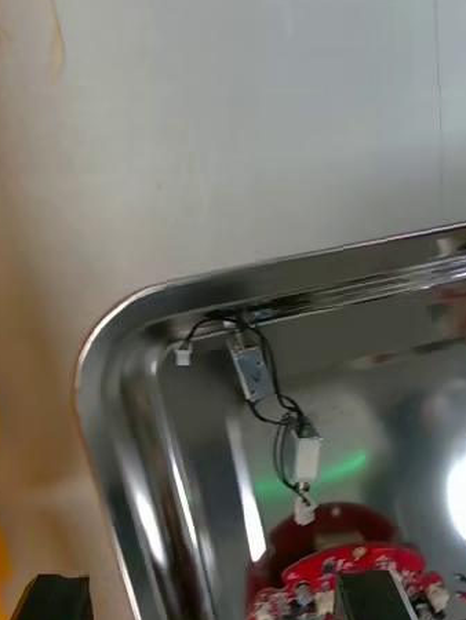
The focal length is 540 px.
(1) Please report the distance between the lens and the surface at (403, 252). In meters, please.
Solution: Around 0.186 m.
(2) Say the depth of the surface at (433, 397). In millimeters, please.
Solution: Around 234 mm.
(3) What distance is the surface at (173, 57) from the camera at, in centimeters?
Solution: Around 19.1 cm.
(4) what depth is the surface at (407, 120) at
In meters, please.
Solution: Around 0.208 m.
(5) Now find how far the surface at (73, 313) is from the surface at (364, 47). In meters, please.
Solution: Around 0.144 m.
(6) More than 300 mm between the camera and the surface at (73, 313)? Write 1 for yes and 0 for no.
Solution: 0
